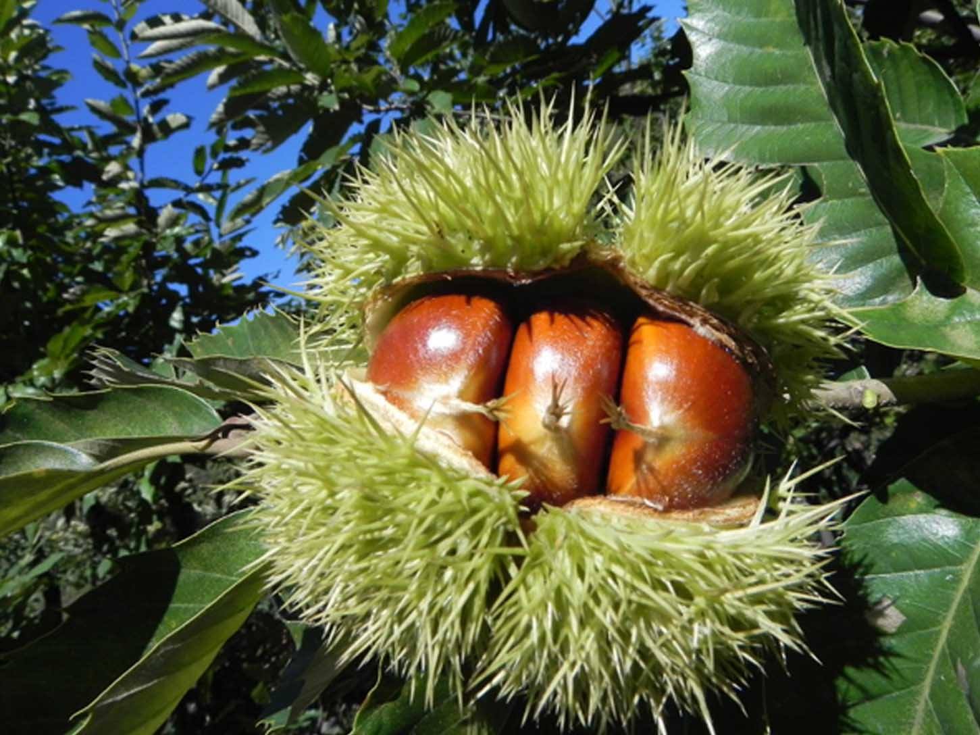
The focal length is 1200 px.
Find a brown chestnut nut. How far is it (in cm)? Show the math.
Location: (558, 400)
Edge pixels: (545, 502), (576, 300)
Size in pixels = √((576 − 545)² + (502 − 300)²) = 204 px
Physical size ≈ 2.9 cm
Distance from the camera = focal length × physical size ÷ size in pixels = 1200 × 2.9 ÷ 204 = 17.1 cm
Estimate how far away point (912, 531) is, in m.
0.200
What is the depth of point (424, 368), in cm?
17.4
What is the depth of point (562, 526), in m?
0.162
